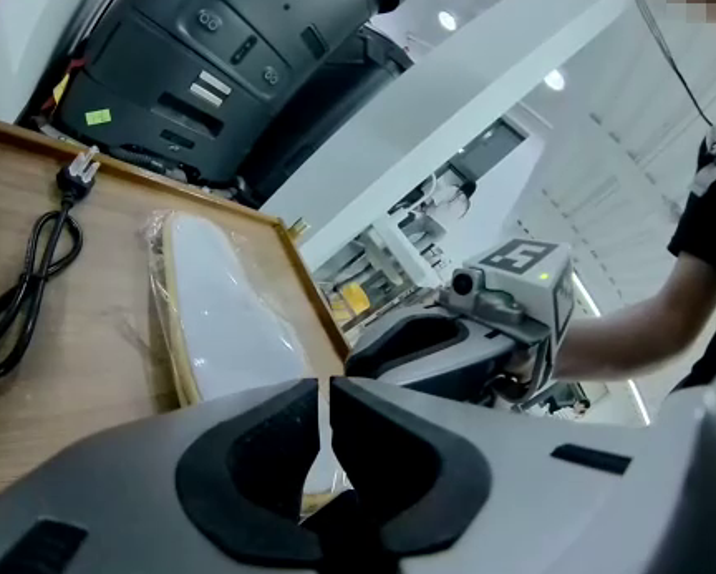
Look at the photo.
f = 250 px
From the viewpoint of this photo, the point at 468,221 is 197.3 in away.
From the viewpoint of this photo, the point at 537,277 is 6.3 in away.
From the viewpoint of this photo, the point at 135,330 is 5.4 in away.
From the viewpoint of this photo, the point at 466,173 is 212.4 in away.
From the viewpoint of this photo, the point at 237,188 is 37.2 in away.
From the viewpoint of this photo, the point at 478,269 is 8.0 in away.
